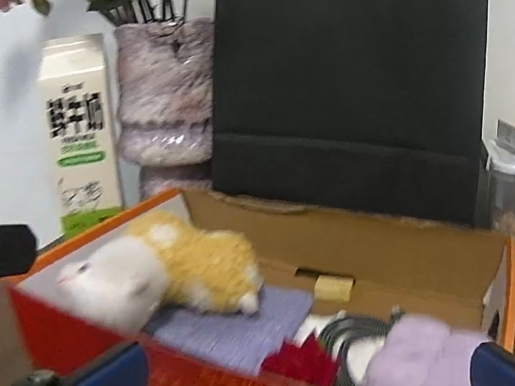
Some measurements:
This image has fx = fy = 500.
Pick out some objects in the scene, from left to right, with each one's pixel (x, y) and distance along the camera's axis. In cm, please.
1. milk carton: [73, 81], 43.8 cm
2. yellow white plush toy: [160, 258], 30.8 cm
3. marbled flower vase: [165, 69], 44.3 cm
4. purple cloth: [240, 343], 30.8 cm

